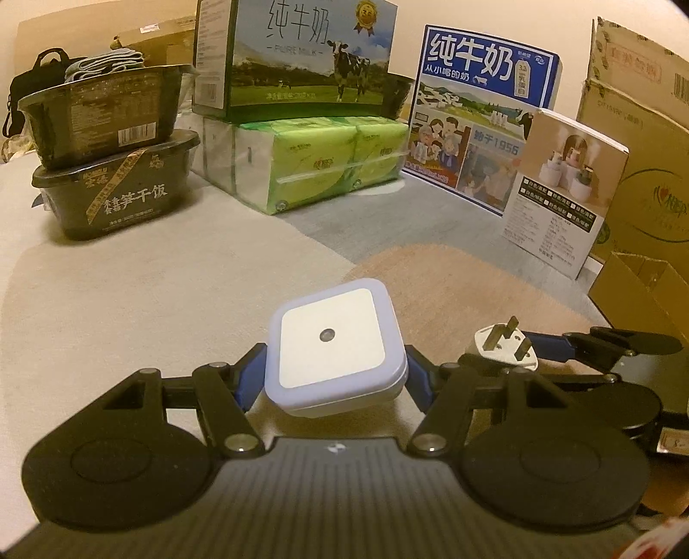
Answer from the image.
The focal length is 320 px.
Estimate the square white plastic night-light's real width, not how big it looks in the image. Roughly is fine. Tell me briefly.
6 cm wide.

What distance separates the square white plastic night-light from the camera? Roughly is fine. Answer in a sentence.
That's 13 cm.

